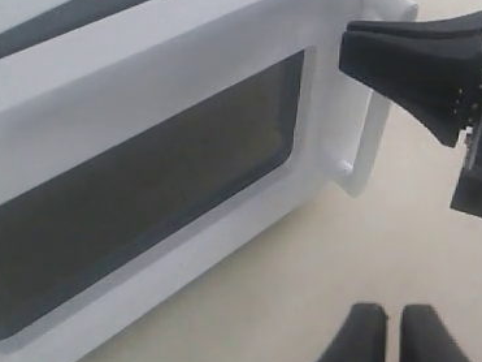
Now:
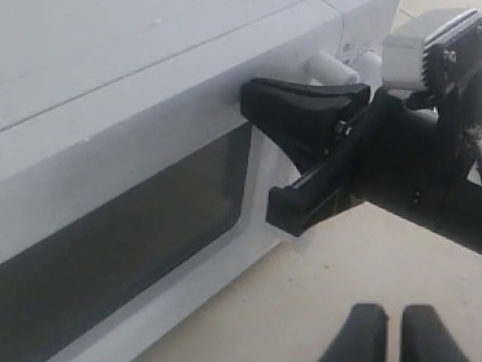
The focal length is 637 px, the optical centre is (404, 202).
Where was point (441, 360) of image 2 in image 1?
on the gripper
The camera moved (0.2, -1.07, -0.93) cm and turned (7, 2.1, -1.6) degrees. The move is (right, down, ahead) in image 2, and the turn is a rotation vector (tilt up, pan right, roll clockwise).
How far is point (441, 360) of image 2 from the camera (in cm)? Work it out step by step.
Same point in image 1: it moves with the camera, so can't triangulate
Depth ≈ 9.3 cm
